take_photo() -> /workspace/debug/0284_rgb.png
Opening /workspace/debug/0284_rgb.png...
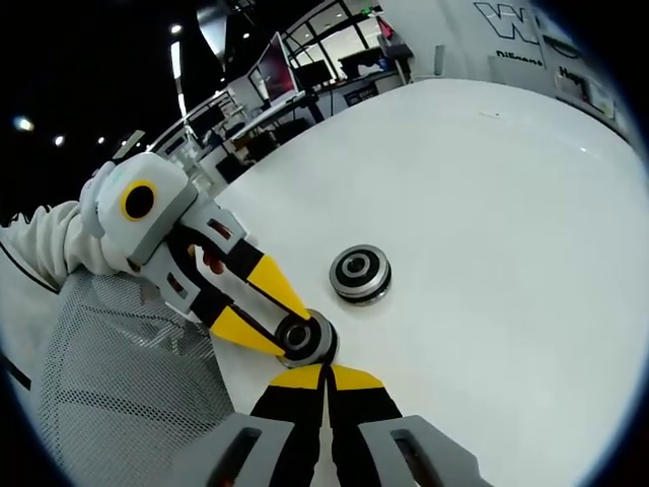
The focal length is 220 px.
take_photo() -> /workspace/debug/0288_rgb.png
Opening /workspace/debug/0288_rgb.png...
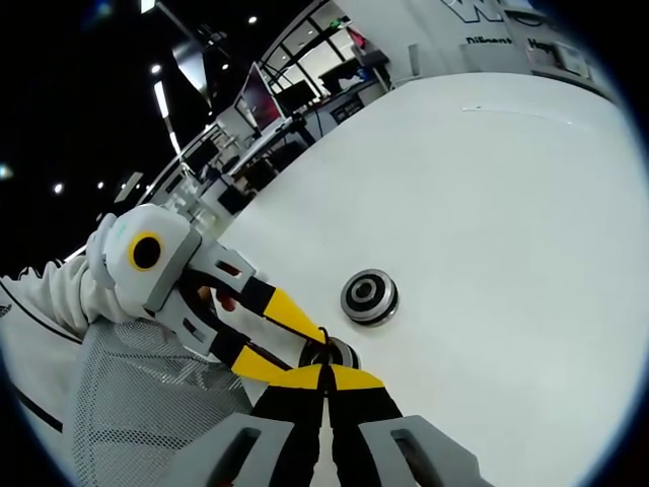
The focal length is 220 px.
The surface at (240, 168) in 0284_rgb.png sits 292.2 centimeters from the camera.
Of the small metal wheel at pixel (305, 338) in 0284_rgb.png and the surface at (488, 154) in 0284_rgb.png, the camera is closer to the small metal wheel at pixel (305, 338) in 0284_rgb.png.
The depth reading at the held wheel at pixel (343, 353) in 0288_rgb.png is 13.2 centimeters.
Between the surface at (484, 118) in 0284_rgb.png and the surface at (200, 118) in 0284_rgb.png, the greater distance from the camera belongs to the surface at (200, 118) in 0284_rgb.png.
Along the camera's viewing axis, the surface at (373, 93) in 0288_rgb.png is 172.3 centimeters out.
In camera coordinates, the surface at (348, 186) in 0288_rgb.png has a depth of 30.9 centimeters.
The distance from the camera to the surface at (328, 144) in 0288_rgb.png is 53.3 centimeters.
